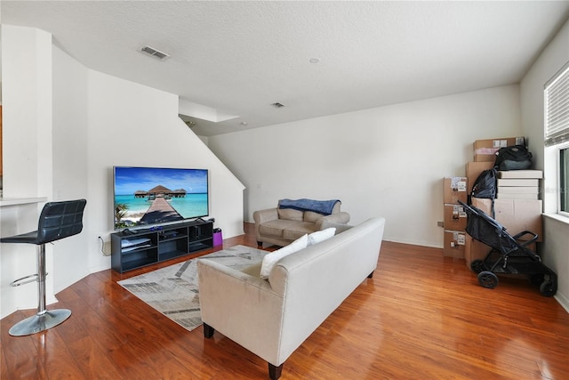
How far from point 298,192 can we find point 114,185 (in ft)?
12.6

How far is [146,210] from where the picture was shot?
362 centimetres

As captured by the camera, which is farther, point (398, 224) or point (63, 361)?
point (398, 224)

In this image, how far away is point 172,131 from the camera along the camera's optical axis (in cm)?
408

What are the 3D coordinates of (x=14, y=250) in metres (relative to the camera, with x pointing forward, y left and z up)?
(2.27, 2.65, -0.59)

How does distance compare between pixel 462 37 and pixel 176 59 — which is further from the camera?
pixel 176 59

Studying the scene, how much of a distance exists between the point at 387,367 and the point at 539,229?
2705 mm

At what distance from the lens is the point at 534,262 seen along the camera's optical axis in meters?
2.56

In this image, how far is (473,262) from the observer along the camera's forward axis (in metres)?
3.12

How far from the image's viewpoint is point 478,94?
381cm

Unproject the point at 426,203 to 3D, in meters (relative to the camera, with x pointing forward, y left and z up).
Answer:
(4.27, -2.62, -0.25)

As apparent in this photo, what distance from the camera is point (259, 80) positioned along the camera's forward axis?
11.5 ft

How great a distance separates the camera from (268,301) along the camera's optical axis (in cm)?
140

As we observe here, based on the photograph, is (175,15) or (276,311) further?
(175,15)

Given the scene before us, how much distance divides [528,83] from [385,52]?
223cm

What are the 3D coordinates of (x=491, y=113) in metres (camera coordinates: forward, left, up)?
(3.74, -3.34, 1.24)

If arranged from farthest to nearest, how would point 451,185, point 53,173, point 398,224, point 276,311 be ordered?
1. point 398,224
2. point 451,185
3. point 53,173
4. point 276,311

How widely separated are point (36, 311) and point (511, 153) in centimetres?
573

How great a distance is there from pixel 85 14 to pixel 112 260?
294 cm

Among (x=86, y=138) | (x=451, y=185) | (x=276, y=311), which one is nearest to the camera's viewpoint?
(x=276, y=311)

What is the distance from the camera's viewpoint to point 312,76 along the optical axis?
3.34 metres

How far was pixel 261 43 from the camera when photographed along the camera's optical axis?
2.52 meters

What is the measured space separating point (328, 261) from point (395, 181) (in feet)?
11.4
